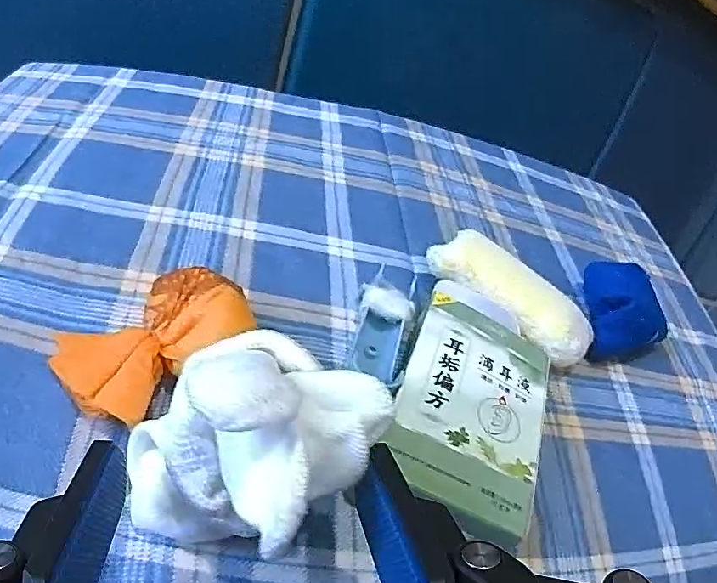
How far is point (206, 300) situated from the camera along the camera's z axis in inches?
6.68

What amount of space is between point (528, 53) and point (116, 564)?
0.63 m

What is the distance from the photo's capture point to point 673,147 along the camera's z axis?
27.86 inches

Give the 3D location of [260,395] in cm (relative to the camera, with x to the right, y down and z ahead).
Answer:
(-1.7, 1.8, 9.1)

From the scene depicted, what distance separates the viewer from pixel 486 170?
37.6 cm

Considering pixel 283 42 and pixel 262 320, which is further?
pixel 283 42

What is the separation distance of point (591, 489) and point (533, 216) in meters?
0.20

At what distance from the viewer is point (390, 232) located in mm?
277

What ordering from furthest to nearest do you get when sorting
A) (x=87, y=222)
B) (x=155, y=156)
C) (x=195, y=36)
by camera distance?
(x=195, y=36) > (x=155, y=156) > (x=87, y=222)

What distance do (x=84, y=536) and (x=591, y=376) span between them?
9.48 inches

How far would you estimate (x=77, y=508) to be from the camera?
7.6 centimetres

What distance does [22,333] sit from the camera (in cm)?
16.0

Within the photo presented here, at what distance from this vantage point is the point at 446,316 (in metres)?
0.20

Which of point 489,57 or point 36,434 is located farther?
point 489,57

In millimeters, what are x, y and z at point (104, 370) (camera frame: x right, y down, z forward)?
(-79, 25, 149)

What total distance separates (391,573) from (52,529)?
6.0 centimetres

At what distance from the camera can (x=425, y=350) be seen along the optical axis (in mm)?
181

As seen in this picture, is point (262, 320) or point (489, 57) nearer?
point (262, 320)

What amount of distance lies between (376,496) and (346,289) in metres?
0.14

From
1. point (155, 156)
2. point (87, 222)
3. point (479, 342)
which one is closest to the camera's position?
point (479, 342)

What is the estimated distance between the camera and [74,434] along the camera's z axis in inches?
5.61

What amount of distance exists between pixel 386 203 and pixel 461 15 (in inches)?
13.74

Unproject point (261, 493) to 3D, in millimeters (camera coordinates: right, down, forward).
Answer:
(-17, 36, 88)
